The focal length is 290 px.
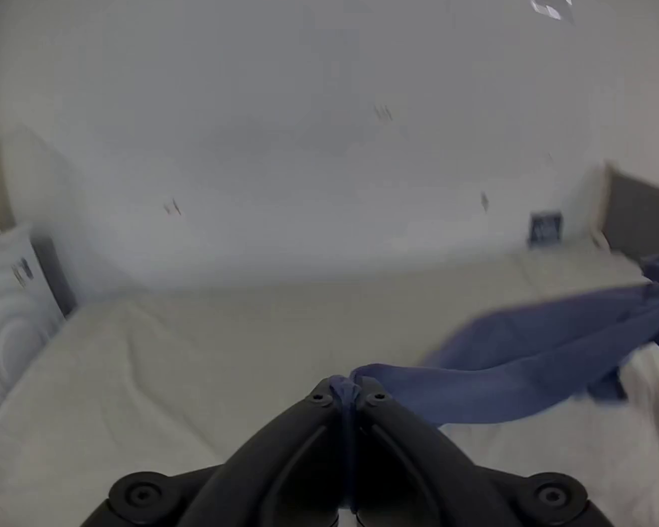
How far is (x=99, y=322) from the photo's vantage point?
0.65 m

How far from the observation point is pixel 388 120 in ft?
2.33

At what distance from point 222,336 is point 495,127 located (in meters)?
0.96

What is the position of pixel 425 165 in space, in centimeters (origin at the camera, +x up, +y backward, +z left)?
(28.4, -76.9, -27.8)

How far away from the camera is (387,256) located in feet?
2.90

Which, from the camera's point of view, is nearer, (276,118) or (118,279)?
(276,118)

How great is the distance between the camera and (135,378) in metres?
0.47

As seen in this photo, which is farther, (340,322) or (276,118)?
(276,118)

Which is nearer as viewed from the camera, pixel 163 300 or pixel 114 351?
pixel 114 351

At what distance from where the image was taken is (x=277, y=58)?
0.62 m

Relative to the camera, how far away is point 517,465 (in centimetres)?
27.1

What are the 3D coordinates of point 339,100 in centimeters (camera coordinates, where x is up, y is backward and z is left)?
(43.7, -68.3, -2.2)

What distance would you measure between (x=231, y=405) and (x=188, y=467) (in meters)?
0.13

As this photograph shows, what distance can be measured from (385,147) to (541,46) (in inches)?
27.10

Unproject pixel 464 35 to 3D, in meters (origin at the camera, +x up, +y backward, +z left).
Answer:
(0.663, -0.592, -0.384)

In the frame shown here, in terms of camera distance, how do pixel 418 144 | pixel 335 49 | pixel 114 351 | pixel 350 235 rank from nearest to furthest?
1. pixel 114 351
2. pixel 335 49
3. pixel 418 144
4. pixel 350 235

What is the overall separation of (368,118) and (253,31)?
40.7cm

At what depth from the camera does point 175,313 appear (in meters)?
0.69

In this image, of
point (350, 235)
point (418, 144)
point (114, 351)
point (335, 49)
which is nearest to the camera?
point (114, 351)

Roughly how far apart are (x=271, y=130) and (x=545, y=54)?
0.95 m

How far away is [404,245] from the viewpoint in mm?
873

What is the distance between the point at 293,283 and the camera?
0.78 m

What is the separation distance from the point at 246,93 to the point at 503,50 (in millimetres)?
785
